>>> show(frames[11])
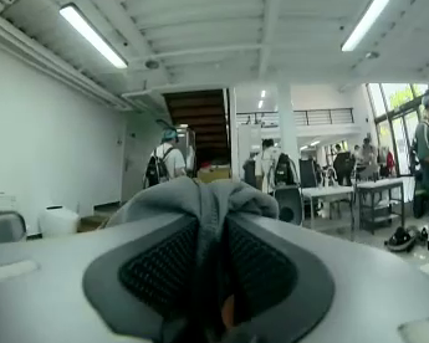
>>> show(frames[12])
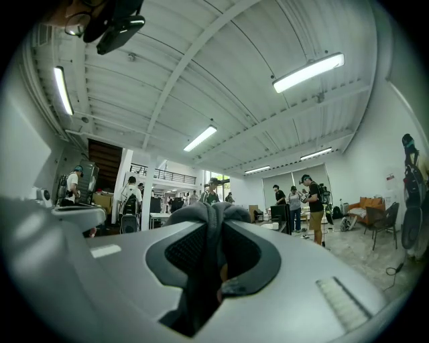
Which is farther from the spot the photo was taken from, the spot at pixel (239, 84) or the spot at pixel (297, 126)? The spot at pixel (297, 126)
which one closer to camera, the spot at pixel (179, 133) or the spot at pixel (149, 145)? The spot at pixel (179, 133)
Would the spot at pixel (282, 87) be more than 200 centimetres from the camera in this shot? No
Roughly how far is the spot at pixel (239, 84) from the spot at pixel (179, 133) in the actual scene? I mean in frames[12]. 179 centimetres
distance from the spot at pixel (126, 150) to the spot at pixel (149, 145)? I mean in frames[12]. 90 centimetres
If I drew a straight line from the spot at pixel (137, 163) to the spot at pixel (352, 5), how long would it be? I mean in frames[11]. 508 centimetres
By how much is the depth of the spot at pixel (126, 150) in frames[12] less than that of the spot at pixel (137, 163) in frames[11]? 177 centimetres
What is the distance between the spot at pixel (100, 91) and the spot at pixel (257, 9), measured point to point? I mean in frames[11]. 291 centimetres
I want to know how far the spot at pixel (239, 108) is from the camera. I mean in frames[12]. 179 centimetres
